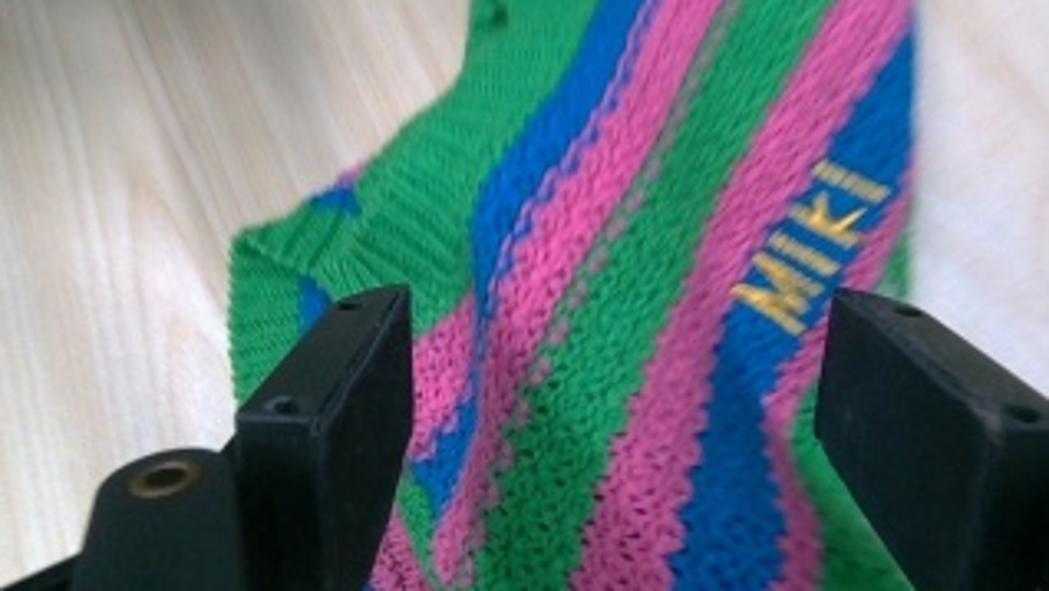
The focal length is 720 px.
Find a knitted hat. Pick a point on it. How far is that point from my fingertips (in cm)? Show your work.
Where the fingertips would meet: at (603, 322), depth ≈ 11.2 cm
Knitted hat: at (611, 381), depth ≈ 13.5 cm
Forward = object depth - fingertip depth = 13.5 - 11.2 = 2.3 cm
Right of the fingertips ≈ 0.3 cm
Down from the fingertips ≈ 1.2 cm
Straight-line distance = sqrt(forward^2 + right^2 + down^2) = sqrt(2.3^2 + 0.3^2 + 1.2^2) = 2.6 cm
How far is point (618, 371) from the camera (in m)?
0.14
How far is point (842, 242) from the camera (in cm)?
13.7
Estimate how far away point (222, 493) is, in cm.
6.2
